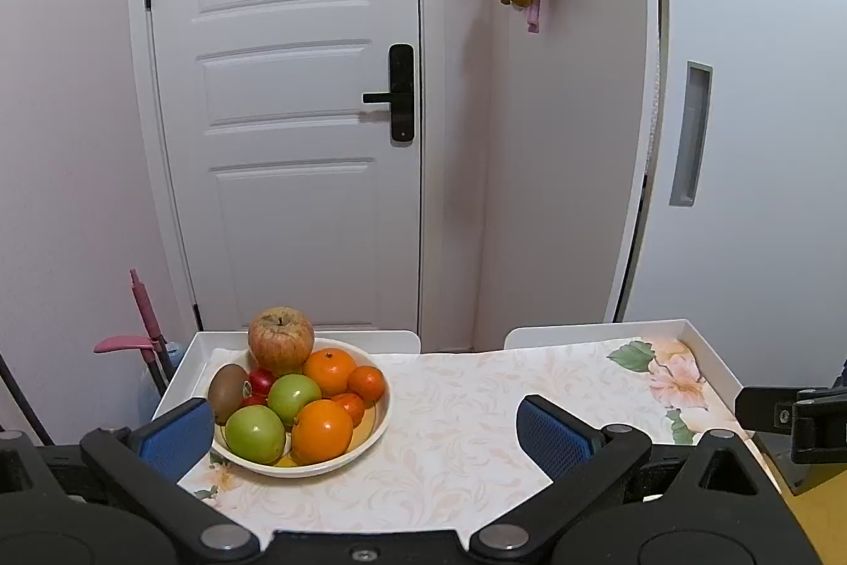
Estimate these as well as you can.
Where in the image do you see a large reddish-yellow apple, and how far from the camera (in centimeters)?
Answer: (280, 338), 46.9 cm
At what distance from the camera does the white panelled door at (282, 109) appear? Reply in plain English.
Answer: The white panelled door at (282, 109) lies at roughly 123.0 cm from the camera.
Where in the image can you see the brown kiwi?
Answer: (227, 393)
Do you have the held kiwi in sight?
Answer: No.
